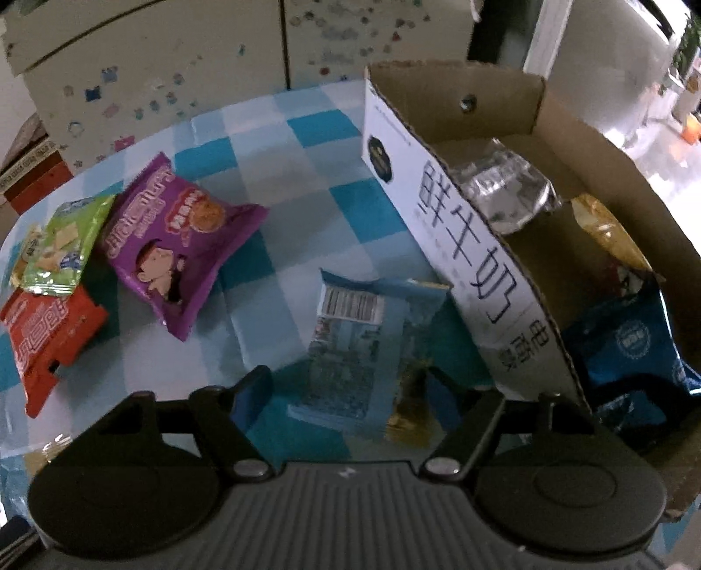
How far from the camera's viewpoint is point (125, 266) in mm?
164

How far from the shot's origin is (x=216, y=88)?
0.264 metres

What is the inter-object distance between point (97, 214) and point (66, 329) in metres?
0.079

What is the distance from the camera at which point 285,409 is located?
0.150 meters

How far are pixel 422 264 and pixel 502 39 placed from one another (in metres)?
0.444

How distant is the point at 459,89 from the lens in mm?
207

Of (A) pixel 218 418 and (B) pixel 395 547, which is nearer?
(B) pixel 395 547

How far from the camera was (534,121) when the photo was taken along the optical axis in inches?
9.94

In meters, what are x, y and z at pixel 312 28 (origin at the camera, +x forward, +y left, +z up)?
(0.250, 0.035, 0.271)

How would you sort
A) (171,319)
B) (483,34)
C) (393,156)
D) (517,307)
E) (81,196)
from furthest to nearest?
(483,34) > (81,196) > (393,156) > (171,319) > (517,307)

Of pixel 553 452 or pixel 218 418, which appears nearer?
pixel 553 452

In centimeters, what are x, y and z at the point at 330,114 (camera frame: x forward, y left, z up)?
(27.8, 1.5, 17.1)

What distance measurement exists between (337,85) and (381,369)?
320 mm

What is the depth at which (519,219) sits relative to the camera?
16.5cm

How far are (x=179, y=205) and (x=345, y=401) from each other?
0.147 m

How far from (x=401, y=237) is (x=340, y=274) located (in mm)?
48

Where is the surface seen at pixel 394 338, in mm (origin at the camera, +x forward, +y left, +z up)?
(139, -21, -19)

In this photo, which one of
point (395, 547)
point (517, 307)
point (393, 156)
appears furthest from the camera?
point (393, 156)

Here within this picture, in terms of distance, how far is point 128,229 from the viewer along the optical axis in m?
0.171

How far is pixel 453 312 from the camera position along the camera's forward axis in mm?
177

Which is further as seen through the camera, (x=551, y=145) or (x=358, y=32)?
(x=358, y=32)

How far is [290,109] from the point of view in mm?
282

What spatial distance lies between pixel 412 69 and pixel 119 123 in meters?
0.279
